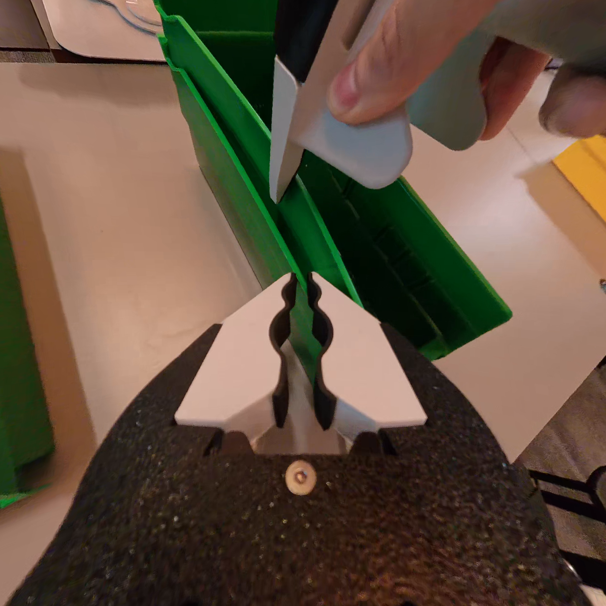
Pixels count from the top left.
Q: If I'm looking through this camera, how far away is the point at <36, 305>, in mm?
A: 192 mm.
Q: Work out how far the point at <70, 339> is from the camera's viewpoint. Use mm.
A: 191 mm.
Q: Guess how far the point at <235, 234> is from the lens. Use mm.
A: 246 mm.
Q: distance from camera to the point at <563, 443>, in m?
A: 1.193 m.
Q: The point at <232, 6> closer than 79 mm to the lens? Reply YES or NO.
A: NO.
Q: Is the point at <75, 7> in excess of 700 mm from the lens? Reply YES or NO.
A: NO.
